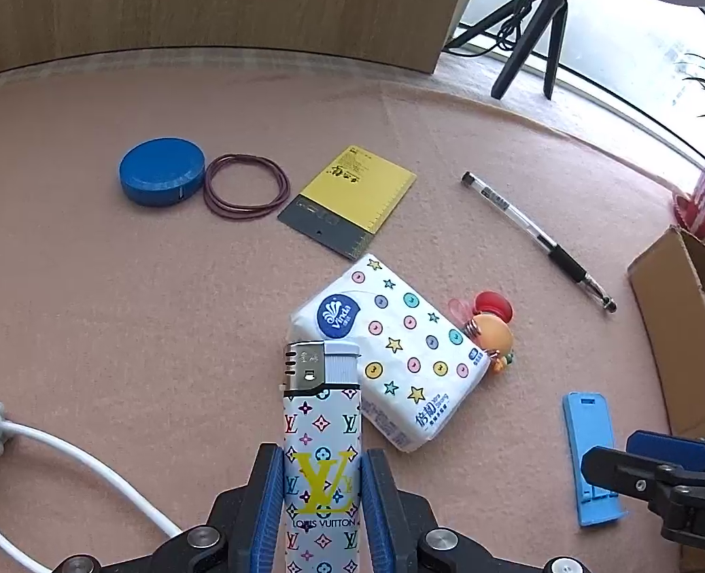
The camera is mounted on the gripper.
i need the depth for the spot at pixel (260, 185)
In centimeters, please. Estimated at 23.7 cm.
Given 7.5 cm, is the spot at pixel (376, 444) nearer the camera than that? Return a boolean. false
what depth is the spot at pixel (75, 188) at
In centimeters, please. Around 20.2 cm.
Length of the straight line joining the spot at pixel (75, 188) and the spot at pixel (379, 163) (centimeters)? It's about 19.4 cm.
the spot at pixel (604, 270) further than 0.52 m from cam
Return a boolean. false
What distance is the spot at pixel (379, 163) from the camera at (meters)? That's 0.276 m.
